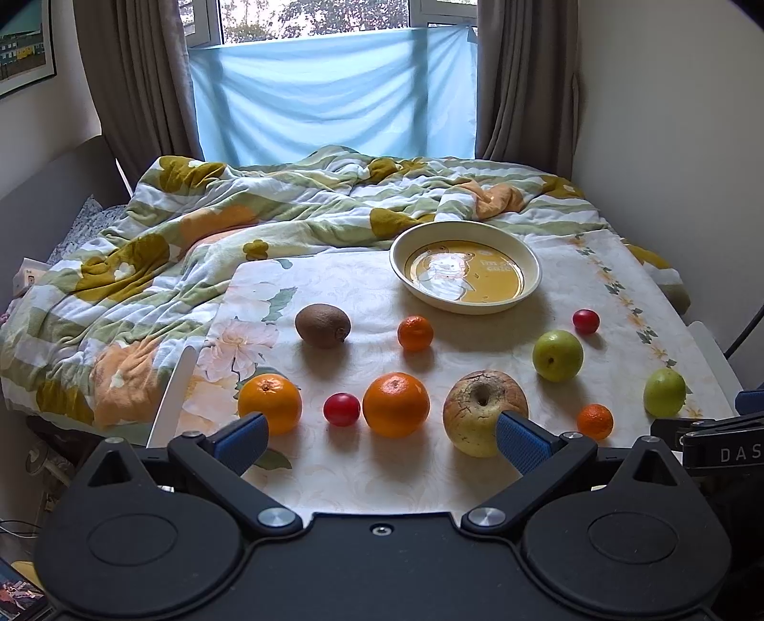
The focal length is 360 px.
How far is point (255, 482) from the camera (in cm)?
27.5
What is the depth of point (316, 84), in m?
1.27
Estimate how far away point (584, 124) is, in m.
1.11
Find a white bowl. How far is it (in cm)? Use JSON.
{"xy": [420, 236], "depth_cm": 50.0}
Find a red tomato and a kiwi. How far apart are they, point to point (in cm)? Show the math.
Red tomato: pixel (340, 408), depth ~ 30.4 cm
Kiwi: pixel (322, 326), depth ~ 35.8 cm
Gap across the image ~ 7.6 cm
Depth gap = 35.8 - 30.4 = 5.4 cm
Straight-line distance = sqrt(gap across the image**2 + depth gap**2) = sqrt(7.6**2 + 5.4**2) = 9.3 cm
